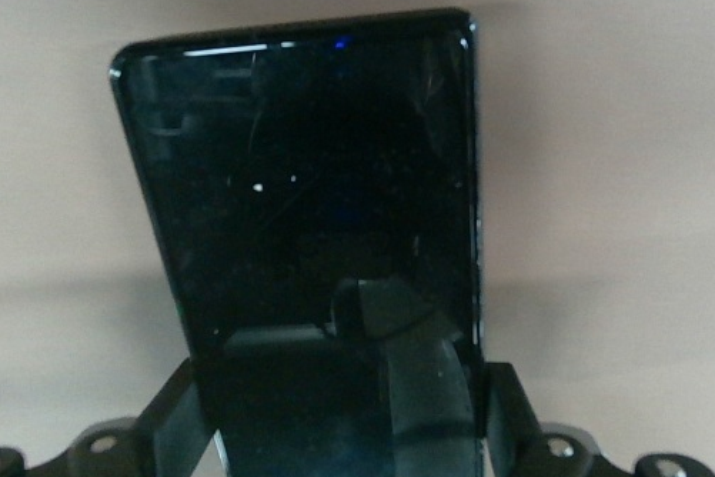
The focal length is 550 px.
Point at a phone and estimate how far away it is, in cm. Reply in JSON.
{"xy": [306, 157], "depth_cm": 11.0}
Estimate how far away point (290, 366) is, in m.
0.129
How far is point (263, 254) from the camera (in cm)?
11.8
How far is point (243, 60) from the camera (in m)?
0.102
